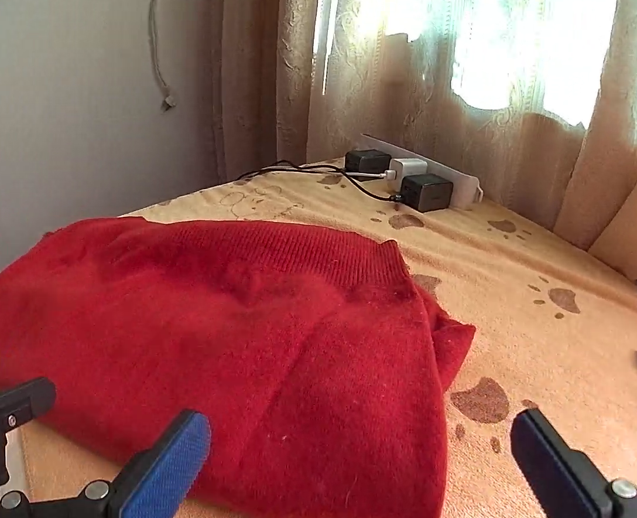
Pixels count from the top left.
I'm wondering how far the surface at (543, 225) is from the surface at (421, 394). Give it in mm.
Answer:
410mm
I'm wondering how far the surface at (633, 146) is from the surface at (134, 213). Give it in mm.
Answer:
650mm
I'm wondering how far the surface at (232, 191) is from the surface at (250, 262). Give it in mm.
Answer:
242mm
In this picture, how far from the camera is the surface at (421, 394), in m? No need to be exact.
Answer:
0.17m
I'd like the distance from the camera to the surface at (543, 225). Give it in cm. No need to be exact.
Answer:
45cm
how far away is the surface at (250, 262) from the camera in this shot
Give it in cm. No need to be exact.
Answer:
30cm
